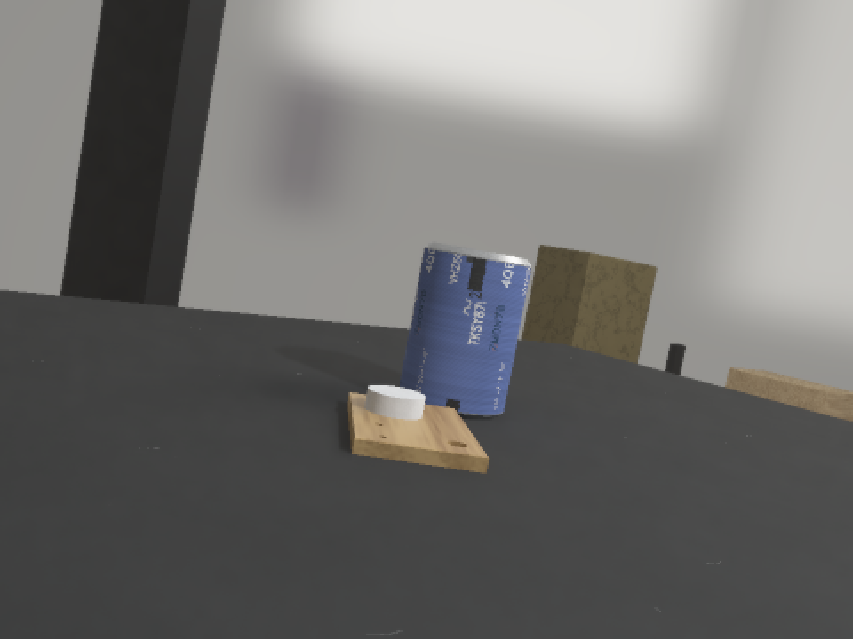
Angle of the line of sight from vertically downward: 85 degrees
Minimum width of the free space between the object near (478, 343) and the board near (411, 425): 8mm
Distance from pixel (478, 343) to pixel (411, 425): 97mm
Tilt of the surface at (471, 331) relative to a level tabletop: 90 degrees
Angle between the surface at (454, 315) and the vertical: 0 degrees
